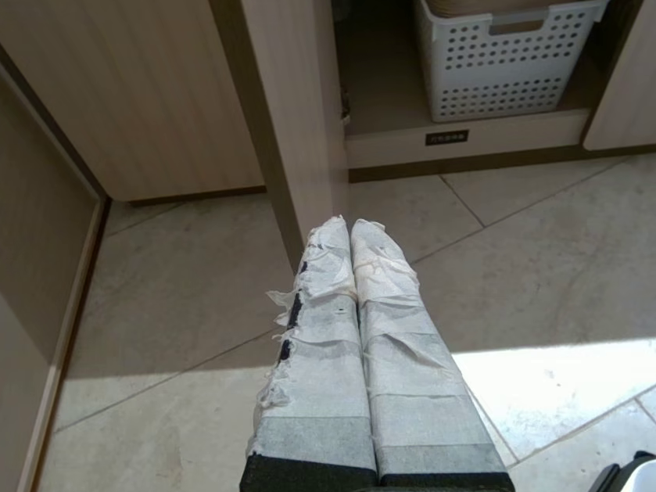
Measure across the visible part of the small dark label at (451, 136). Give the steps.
Actual size ≈ 7.1 cm
Edges: (426, 139), (468, 135)
Apparent size = sqrt((468 - 426)^2 + (139 - 135)^2) = 42 px
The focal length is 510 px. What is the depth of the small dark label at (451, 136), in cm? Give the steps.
Depth = focal length * actual size / apparent size = 510 * 7.1 / 42 = 86.2 cm
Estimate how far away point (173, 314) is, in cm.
86.3
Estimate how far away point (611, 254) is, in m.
0.81
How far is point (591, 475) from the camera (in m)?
0.64
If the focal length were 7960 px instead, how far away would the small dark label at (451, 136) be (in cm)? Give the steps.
Depth = focal length * actual size / apparent size = 7960 * 7.1 / 42 = 1345.6 cm
